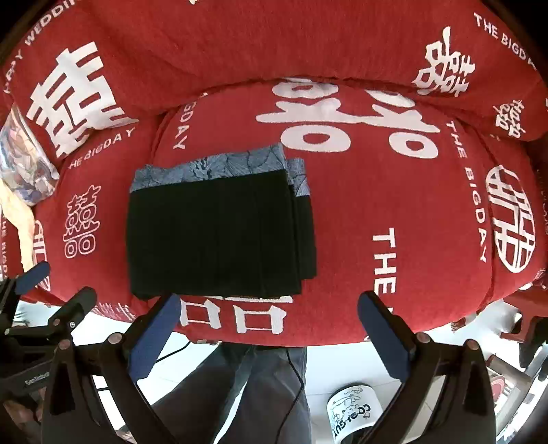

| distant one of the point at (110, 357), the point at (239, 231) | the point at (239, 231) |
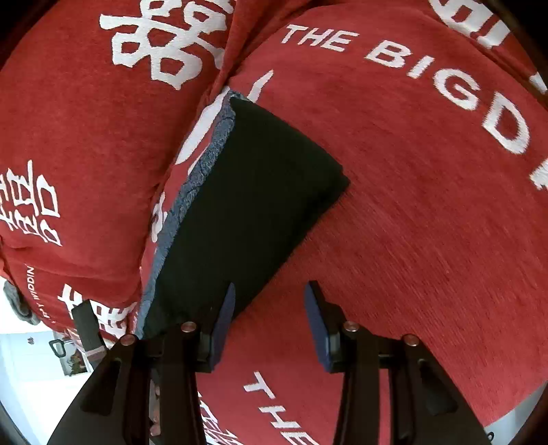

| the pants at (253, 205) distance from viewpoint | 16 centimetres |
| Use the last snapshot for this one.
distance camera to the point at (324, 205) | 12 centimetres |
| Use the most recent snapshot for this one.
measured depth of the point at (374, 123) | 10 centimetres |
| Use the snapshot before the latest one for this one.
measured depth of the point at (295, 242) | 25 centimetres |
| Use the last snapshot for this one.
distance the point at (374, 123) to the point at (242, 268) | 14 centimetres |
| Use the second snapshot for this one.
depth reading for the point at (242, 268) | 17 centimetres |
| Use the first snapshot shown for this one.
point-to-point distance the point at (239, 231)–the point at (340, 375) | 87 centimetres |
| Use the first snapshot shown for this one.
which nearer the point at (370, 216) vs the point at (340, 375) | the point at (370, 216) |
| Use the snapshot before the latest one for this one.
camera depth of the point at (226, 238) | 26 centimetres |
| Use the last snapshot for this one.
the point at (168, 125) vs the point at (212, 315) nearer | the point at (212, 315) |
